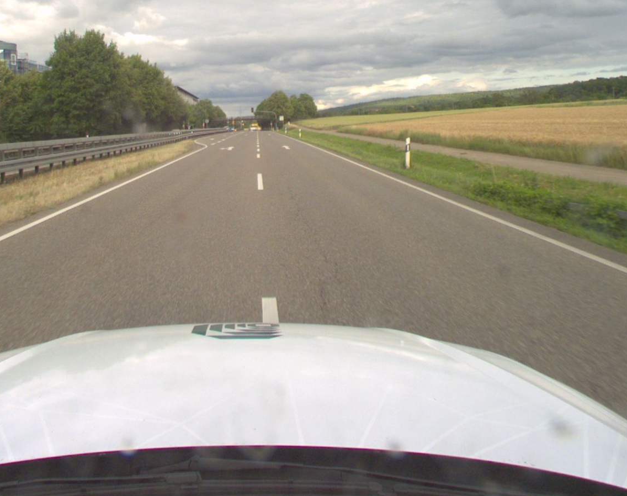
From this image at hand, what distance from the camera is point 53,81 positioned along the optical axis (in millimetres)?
52953

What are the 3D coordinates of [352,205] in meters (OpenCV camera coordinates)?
(0.66, -0.80, 10.22)

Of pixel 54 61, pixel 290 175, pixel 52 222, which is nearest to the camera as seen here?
pixel 52 222

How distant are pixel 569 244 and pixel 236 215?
15.4ft

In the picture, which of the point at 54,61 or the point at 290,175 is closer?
the point at 290,175

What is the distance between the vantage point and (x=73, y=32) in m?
53.9

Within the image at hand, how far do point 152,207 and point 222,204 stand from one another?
1.34 metres

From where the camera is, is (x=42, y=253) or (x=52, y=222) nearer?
(x=42, y=253)

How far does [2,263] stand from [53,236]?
148cm

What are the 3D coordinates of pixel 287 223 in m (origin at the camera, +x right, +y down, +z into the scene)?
(-0.44, -0.37, 8.24)

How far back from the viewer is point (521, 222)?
8592 mm

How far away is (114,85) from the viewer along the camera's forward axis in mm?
57555

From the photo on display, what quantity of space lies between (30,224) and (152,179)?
270 inches

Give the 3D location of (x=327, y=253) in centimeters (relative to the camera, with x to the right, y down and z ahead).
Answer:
(11, 4, 651)

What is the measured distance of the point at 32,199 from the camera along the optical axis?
34.2 feet

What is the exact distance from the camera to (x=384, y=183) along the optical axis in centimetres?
1359

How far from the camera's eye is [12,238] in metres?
6.92

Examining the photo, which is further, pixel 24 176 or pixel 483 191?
pixel 24 176

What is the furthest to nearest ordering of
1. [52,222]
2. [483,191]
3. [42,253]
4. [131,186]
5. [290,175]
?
[290,175] → [131,186] → [483,191] → [52,222] → [42,253]

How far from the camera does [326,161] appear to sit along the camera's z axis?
21.1 m

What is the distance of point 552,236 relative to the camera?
758cm

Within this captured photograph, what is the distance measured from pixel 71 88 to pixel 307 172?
153ft

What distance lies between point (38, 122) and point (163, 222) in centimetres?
5645
